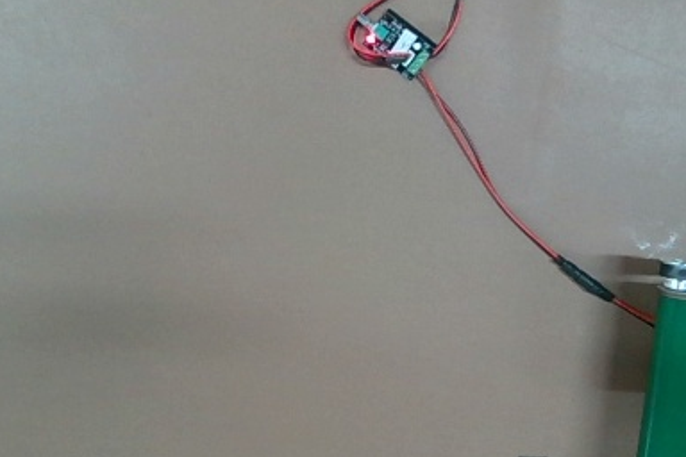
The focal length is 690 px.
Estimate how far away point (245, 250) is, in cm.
57.6
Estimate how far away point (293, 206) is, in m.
0.572
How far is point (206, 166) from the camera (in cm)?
56.8
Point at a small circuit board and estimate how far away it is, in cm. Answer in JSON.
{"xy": [395, 38], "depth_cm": 54.5}
